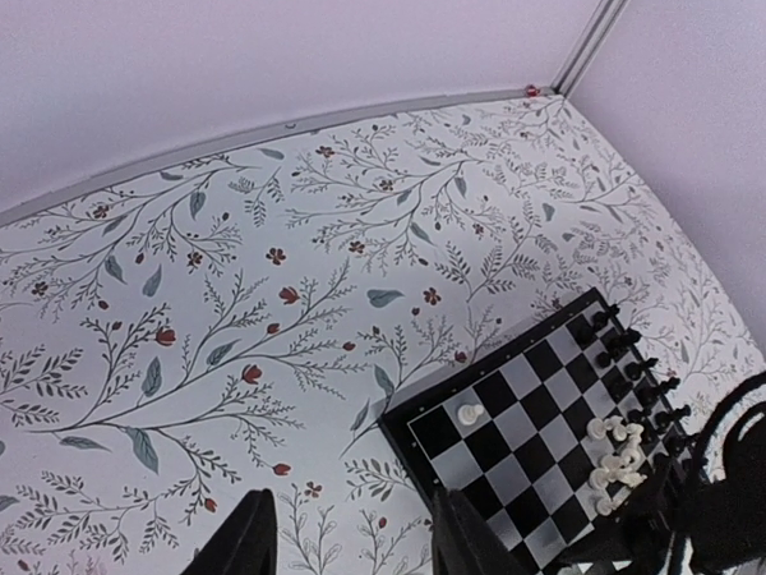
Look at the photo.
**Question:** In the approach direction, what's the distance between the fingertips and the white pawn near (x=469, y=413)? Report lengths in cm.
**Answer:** I'd say 18.2 cm.

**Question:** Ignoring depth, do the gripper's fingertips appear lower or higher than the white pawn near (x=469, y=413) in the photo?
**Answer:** The gripper's fingertips are lower in the photo.

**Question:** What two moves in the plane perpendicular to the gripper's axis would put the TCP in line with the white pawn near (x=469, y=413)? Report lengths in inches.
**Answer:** Aligning the claw with the white pawn near (x=469, y=413) in the gripper's frame takes 3.4 in right and 5.3 in down.

